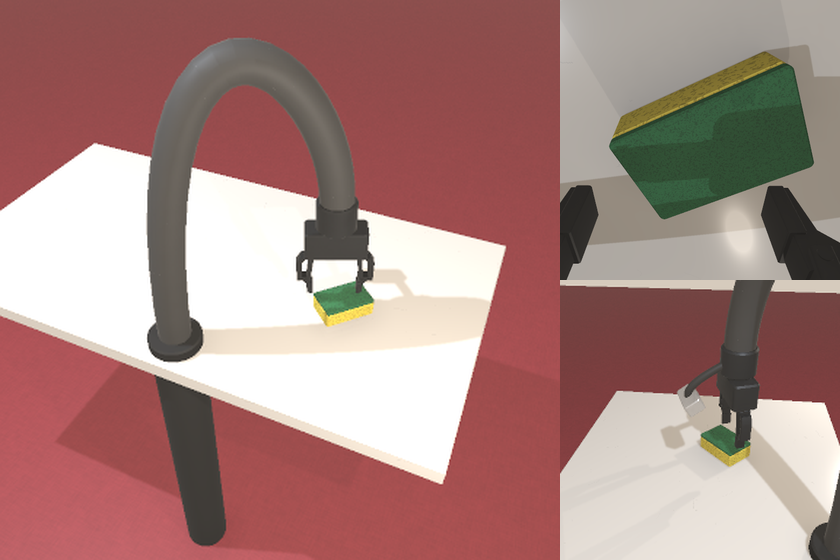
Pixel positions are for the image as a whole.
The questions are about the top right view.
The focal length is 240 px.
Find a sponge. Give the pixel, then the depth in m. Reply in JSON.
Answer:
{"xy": [716, 136], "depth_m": 0.114}

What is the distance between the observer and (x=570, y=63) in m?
0.121

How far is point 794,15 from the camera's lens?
12.2cm

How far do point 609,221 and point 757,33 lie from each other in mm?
161

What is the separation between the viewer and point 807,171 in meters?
0.174

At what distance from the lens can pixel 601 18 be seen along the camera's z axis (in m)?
0.113

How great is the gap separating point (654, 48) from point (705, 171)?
67 millimetres

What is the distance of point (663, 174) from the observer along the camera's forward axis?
4.81 inches

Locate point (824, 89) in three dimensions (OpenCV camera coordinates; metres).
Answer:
(0.071, -0.029, 0.144)

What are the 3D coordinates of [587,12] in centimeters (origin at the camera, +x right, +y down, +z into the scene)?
(-5.3, -6.0, 11.1)

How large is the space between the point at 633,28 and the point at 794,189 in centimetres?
14.9

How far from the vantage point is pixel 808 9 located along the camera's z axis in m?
0.121

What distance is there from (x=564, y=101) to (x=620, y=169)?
0.177 feet

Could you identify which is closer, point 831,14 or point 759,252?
point 831,14

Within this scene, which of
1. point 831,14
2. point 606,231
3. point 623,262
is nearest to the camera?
point 831,14

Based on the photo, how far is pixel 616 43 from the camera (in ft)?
0.390

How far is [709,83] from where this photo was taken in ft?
0.400

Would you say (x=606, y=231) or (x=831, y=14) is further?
(x=606, y=231)
